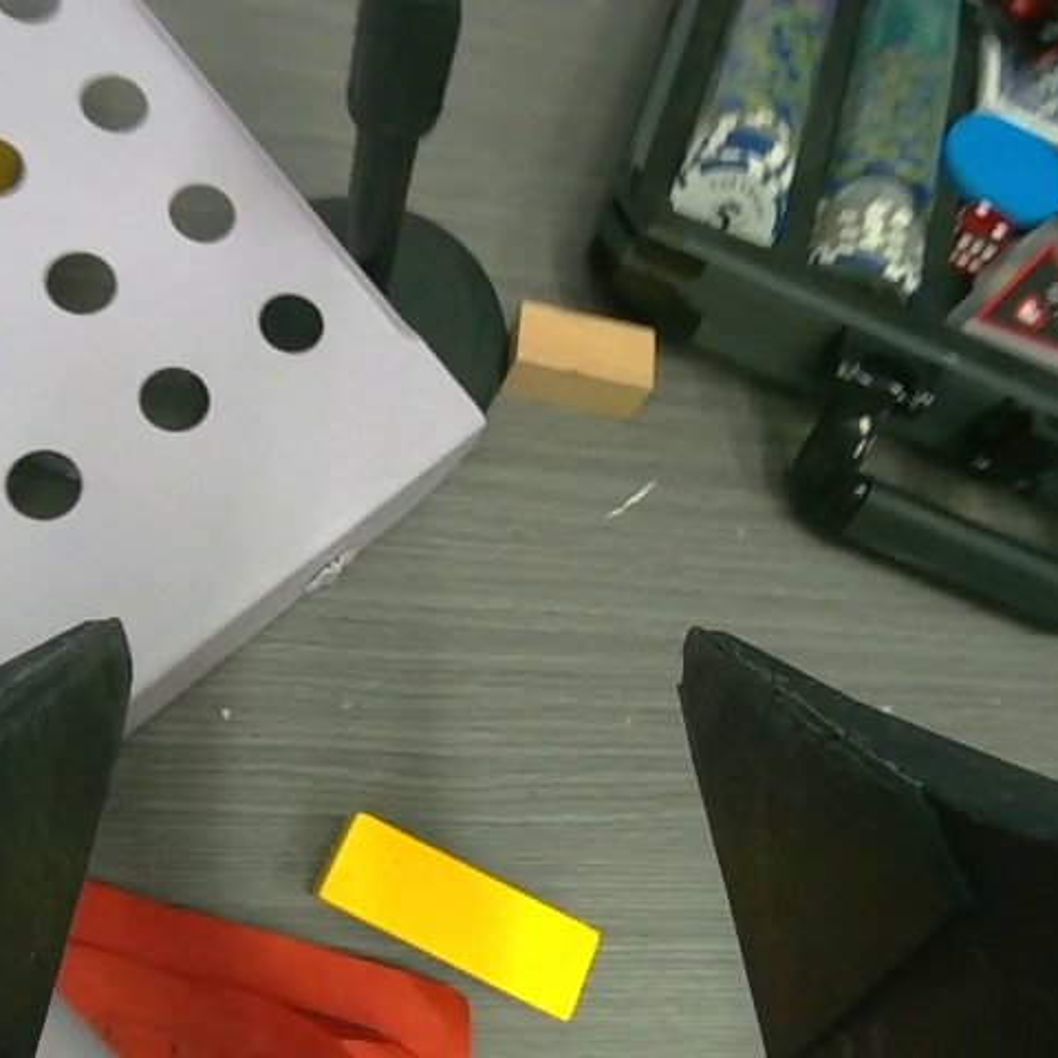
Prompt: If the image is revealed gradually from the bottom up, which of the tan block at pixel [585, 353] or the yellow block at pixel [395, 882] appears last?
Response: the tan block

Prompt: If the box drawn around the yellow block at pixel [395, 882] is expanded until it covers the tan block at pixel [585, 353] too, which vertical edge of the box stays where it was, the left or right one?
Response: left

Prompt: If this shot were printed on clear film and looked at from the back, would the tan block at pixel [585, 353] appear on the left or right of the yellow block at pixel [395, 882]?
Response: left

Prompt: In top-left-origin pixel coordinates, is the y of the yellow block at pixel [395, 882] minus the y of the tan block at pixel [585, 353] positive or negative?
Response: positive

